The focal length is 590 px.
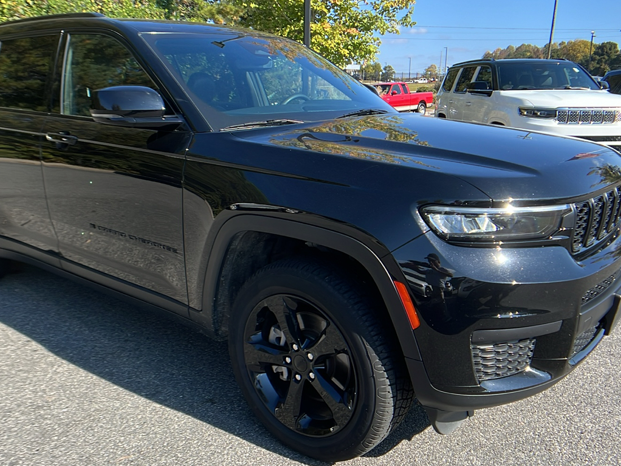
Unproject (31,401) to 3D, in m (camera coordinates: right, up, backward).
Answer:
(-1.39, -0.84, -2.88)

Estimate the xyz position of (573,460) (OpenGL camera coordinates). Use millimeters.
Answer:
(1085, -942, -2508)

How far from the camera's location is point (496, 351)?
2117 millimetres

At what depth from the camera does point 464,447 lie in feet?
8.53

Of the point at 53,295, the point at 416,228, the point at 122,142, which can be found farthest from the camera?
the point at 53,295

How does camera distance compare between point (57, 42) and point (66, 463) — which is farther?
point (57, 42)

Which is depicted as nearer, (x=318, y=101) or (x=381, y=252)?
(x=381, y=252)

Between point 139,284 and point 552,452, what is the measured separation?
2.08 metres

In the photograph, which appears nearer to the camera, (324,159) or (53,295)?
(324,159)

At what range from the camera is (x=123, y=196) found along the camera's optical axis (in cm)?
293

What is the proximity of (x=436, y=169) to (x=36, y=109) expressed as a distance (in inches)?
97.7

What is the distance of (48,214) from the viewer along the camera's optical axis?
134 inches

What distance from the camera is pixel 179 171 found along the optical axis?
2.70 metres

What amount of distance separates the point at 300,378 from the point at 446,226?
881 mm

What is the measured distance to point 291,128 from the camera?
9.37 ft

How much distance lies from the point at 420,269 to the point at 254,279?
758 mm

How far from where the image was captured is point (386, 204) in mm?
2100

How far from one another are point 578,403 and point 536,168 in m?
1.35

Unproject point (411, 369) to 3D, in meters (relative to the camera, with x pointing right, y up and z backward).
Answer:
(0.36, -0.49, -2.14)

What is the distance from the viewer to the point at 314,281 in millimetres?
2248

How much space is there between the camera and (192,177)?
2.65 m

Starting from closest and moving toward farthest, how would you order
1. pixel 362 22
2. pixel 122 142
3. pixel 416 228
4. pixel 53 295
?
pixel 416 228 → pixel 122 142 → pixel 53 295 → pixel 362 22

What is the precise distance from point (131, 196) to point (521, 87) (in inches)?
310
